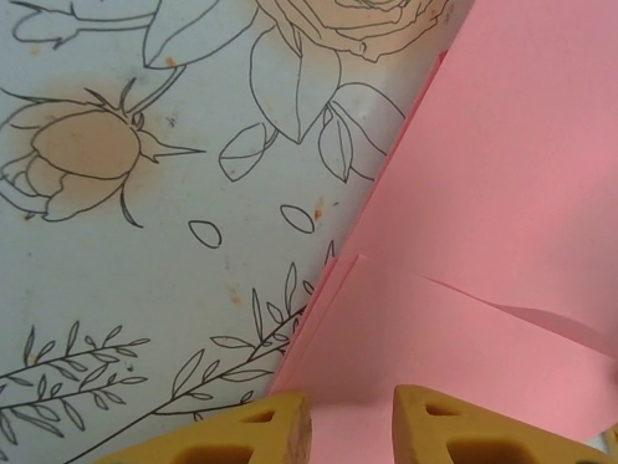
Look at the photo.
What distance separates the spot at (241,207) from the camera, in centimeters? around 8.1 cm
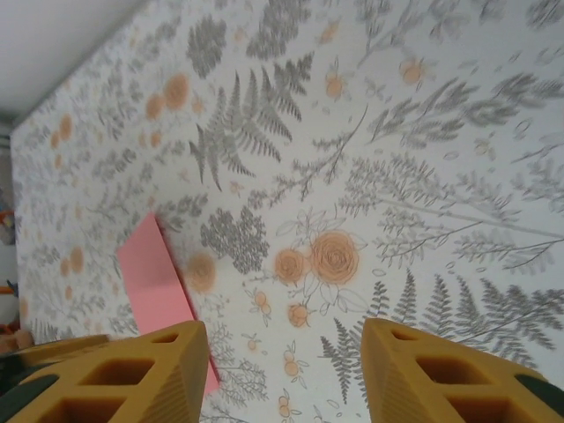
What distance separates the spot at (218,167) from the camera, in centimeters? around 33.3 cm
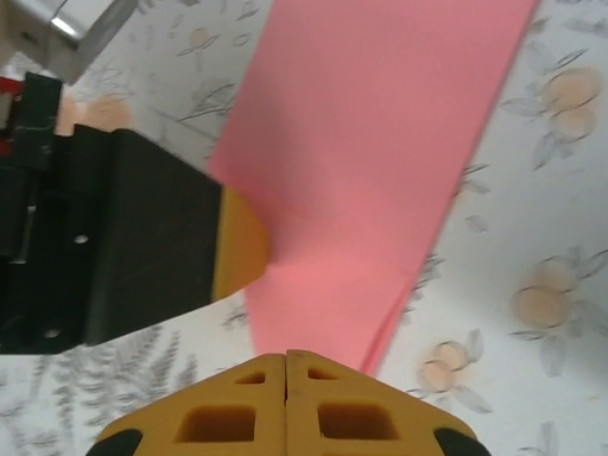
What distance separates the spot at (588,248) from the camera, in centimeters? around 12.8 cm
